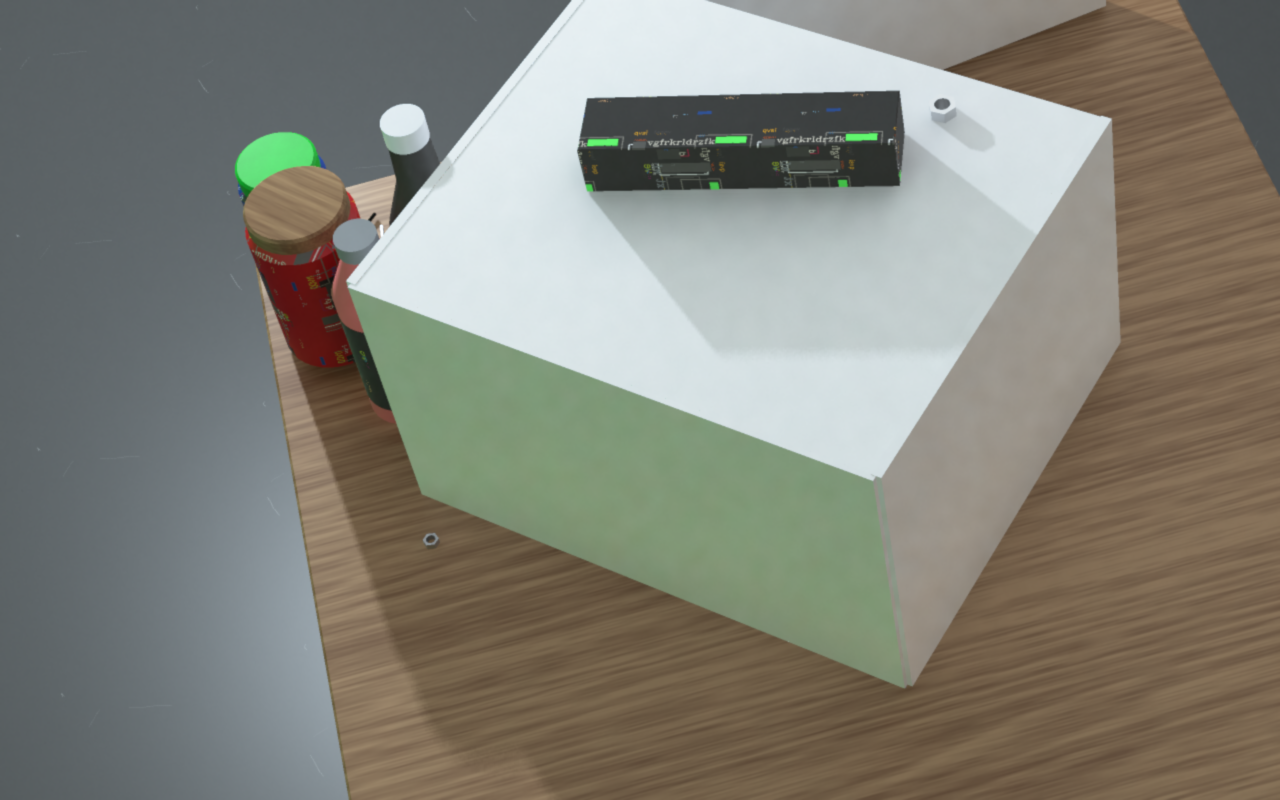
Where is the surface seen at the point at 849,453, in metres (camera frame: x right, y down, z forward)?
(0.122, 0.031, 1.636)

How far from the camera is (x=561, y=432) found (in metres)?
1.78

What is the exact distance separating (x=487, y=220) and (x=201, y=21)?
5.307ft

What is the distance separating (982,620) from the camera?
1811mm

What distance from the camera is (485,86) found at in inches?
125.19

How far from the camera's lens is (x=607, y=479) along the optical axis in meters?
1.79

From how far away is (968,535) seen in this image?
1.79 metres

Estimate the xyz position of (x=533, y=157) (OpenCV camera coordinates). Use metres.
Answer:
(-0.069, -0.158, 1.830)

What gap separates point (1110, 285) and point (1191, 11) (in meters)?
1.28

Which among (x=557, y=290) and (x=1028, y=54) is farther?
(x=1028, y=54)

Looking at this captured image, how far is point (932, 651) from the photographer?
180.0cm

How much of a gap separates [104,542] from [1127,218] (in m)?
1.25

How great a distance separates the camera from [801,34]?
1863 millimetres

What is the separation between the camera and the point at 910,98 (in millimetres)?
1810

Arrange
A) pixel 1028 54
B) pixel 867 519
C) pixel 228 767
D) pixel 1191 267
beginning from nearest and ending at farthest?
pixel 867 519 < pixel 1191 267 < pixel 1028 54 < pixel 228 767

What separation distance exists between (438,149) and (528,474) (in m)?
1.33

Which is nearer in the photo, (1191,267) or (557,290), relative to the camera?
(557,290)
